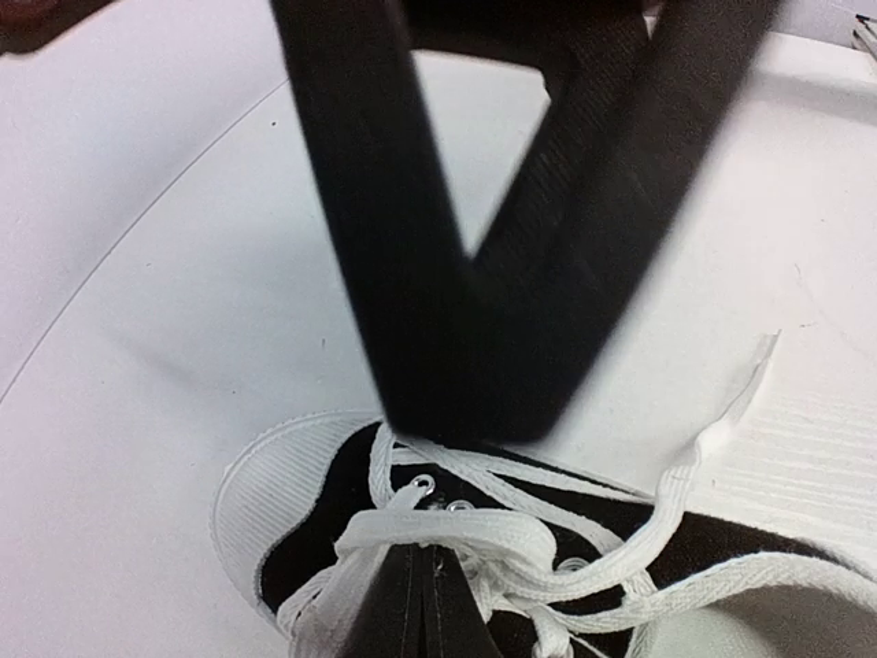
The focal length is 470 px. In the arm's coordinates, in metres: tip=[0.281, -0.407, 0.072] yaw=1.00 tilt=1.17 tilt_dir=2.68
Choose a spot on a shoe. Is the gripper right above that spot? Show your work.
Shoe: pixel (580, 565)
Where the gripper would land: (480, 593)
Error right in the image ≈ 0.033 m
Error up in the image ≈ -0.006 m (measured parallel to the ground, though from here the point appears above the landing spot)
Image right, in the arm's axes = (cos(yaw), sin(yaw)) = (cos(1.00), sin(1.00)) = (0.540, 0.841)
Image up, in the arm's axes = (-sin(yaw), cos(yaw)) = (-0.841, 0.540)
Move = error right × image right + error up × image up = 0.033 × (0.540, 0.841) + (-0.006) × (-0.841, 0.540) = (0.023, 0.025) m
Target = tip + move = (0.281, -0.407) + (0.023, 0.025) = (0.304, -0.382) m
Length of the move = √(0.023² + 0.025²) = 0.034 m
Lined up (within 0.02 m)? 0.034 ≥ 0.02, so no
